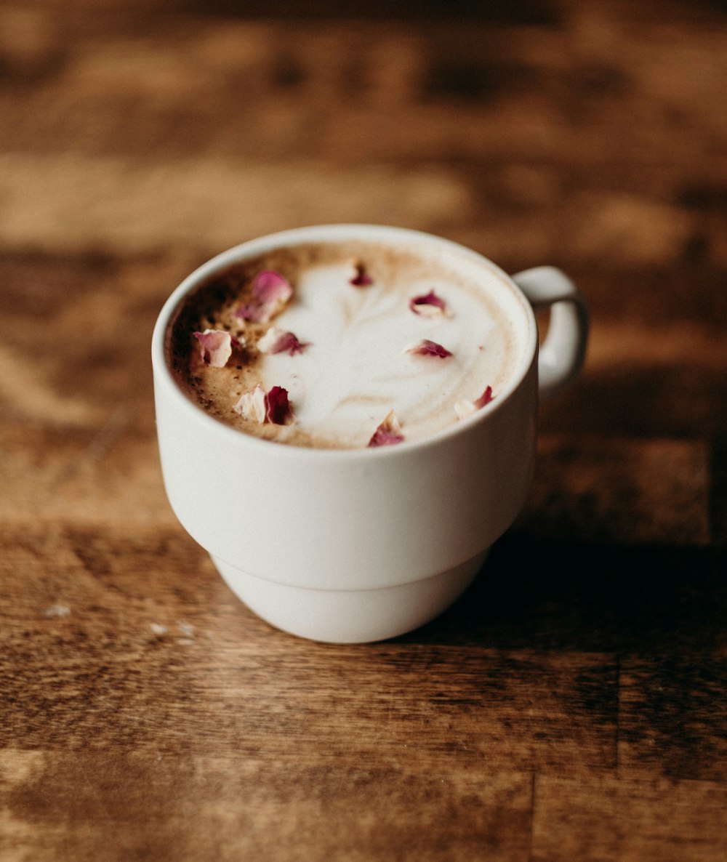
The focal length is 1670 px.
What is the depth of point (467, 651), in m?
0.390
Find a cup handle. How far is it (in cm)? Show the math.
Position in the image: (560, 327)
Opposite edges: (549, 267), (565, 385)
Size in the image = √((565 − 549)² + (385 − 267)²) = 119 px
Physical size ≈ 3.0 cm
Distance from the camera = focal length × physical size ÷ size in the image = 1670 × 3.0 ÷ 119 = 42.1 cm
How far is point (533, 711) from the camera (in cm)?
37.5
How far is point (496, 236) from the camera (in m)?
0.544
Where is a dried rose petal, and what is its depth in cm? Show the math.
Position in the image: (264, 406)
Opposite edges: (235, 404), (291, 408)
Size in the image = √((291 − 235)² + (408 − 404)²) = 56 px
Physical size ≈ 1.2 cm
Distance from the camera = focal length × physical size ÷ size in the image = 1670 × 1.2 ÷ 56 = 35.8 cm
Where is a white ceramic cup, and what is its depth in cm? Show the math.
Position in the image: (362, 497)
Opposite edges: (214, 560), (587, 339)
Size in the image = √((587 − 214)² + (560 − 339)²) = 434 px
Physical size ≈ 9.3 cm
Distance from the camera = focal length × physical size ÷ size in the image = 1670 × 9.3 ÷ 434 = 35.8 cm
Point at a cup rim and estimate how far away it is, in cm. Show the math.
Position in the image: (333, 235)
Opposite edges: (152, 336), (535, 331)
Size in the image = √((535 − 152)² + (336 − 331)²) = 383 px
Physical size ≈ 8.8 cm
Distance from the camera = focal length × physical size ÷ size in the image = 1670 × 8.8 ÷ 383 = 38.4 cm
